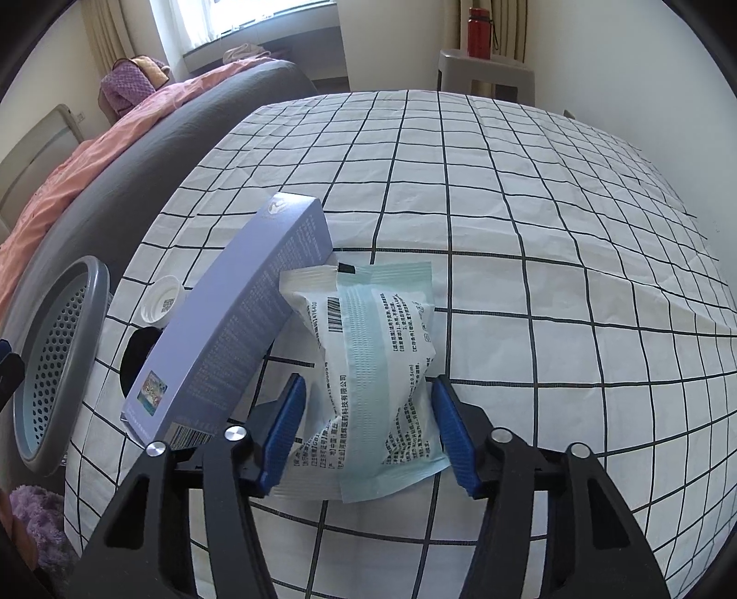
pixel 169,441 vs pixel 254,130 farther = pixel 254,130
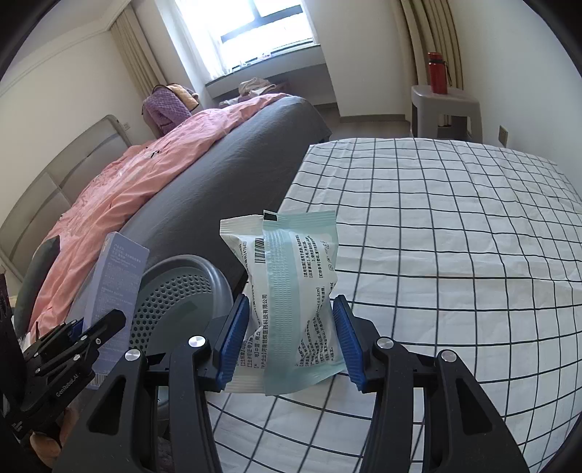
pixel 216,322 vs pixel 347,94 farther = pixel 347,94
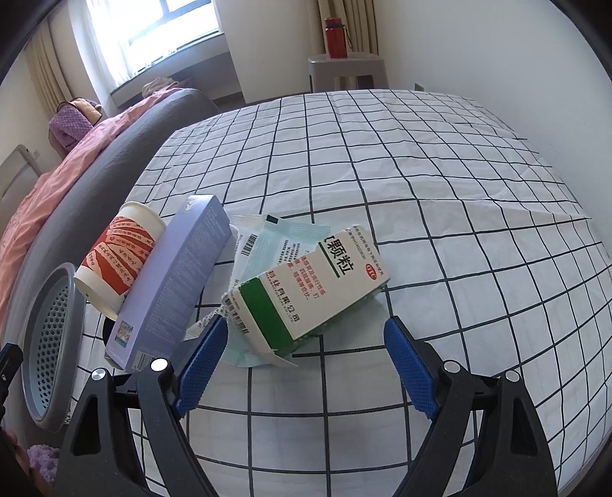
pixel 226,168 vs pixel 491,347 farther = pixel 226,168
